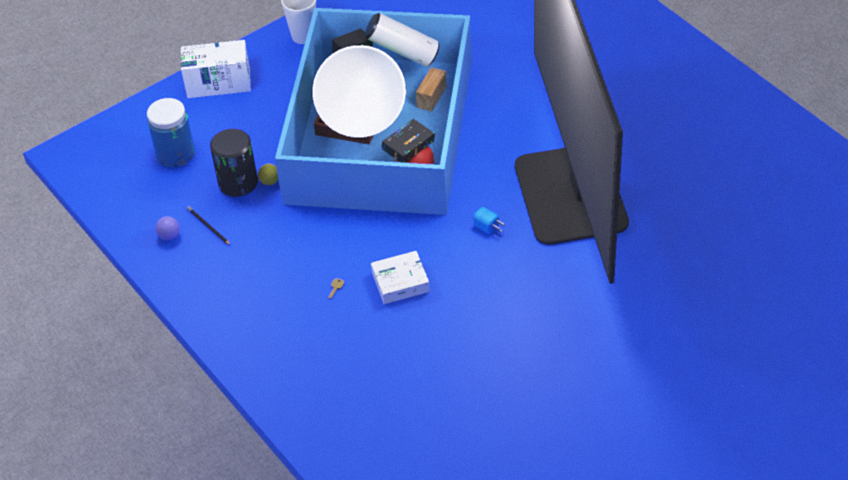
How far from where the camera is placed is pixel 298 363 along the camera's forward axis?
2754mm

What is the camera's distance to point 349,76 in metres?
3.021

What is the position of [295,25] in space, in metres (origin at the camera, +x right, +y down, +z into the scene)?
(-0.251, -0.420, 3.229)

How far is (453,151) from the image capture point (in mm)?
2992

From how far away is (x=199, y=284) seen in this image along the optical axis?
2.877 meters

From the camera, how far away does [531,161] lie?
9.898 ft

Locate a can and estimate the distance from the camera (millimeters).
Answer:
[234,162], 2937 millimeters

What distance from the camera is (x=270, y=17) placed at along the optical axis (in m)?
4.712

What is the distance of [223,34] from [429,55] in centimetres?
171.2

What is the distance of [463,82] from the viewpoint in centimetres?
308.4

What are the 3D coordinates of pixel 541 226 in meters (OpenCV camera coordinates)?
(0.207, -0.024, 2.912)

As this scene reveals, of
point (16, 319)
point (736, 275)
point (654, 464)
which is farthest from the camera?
point (16, 319)

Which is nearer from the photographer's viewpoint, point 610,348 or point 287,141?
point 610,348

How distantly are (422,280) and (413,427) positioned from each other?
0.285 m

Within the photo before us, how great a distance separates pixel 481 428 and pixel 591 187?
439 mm

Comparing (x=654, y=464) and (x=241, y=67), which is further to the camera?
(x=241, y=67)

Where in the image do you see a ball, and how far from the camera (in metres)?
[268,174], 2.995 metres

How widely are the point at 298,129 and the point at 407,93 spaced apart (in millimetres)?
244

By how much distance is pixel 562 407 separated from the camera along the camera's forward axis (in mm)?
2669
